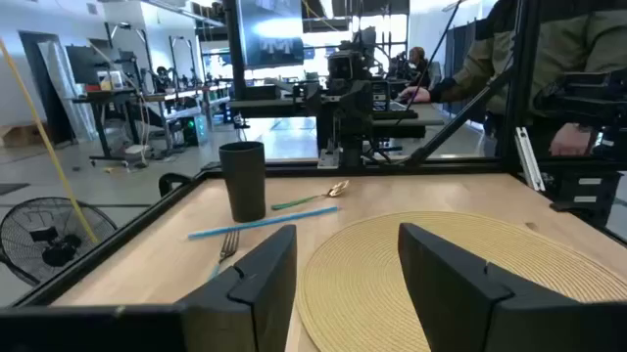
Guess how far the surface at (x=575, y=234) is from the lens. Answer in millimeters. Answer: About 460 millimeters
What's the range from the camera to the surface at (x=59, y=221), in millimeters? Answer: About 1481 millimeters
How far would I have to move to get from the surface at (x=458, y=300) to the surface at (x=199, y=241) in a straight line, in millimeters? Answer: About 489 millimeters
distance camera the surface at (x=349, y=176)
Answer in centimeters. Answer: About 76.2 centimeters
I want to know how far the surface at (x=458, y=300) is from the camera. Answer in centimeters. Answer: About 6.9 centimeters
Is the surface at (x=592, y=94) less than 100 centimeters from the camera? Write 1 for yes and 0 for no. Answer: 1
